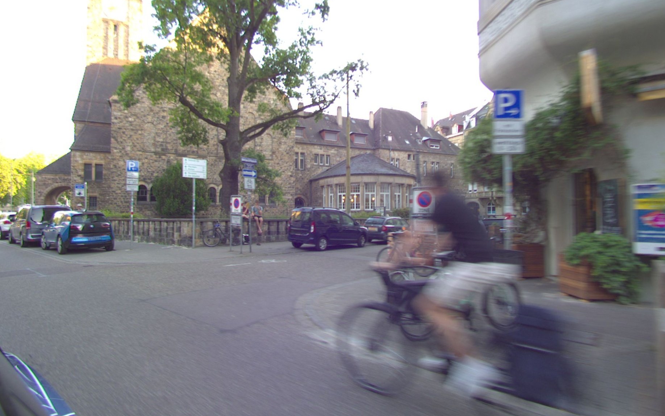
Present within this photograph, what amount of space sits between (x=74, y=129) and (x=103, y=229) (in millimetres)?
29776

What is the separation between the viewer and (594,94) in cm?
496

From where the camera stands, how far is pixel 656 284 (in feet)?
17.9

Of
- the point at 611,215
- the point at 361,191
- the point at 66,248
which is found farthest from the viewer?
the point at 361,191

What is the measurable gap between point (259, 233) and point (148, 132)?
20.5 m

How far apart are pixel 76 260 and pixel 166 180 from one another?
19.2 m

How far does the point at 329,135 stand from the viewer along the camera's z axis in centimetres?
4183

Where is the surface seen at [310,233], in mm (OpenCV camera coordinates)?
(-910, 1010, 14897)

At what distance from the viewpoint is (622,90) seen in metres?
5.78

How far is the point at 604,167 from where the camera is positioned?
6.19 m

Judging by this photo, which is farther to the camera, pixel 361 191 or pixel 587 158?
pixel 361 191

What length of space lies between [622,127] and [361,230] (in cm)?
1210

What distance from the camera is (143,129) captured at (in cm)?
3082

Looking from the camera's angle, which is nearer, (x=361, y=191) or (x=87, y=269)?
(x=87, y=269)

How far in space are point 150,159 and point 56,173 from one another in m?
28.1

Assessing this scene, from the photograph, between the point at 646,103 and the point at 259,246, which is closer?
the point at 646,103

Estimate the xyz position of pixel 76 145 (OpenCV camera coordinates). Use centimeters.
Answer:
(-2270, -537, 3148)

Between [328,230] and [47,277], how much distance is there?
9.63 meters

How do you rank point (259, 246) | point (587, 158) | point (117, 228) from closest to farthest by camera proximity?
point (587, 158) → point (259, 246) → point (117, 228)

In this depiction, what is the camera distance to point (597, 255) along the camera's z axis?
5.54 meters

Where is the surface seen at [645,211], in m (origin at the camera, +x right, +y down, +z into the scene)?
(10.96, 0.12, 12.90)

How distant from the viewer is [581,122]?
5.99 meters

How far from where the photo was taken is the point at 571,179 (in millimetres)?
7485
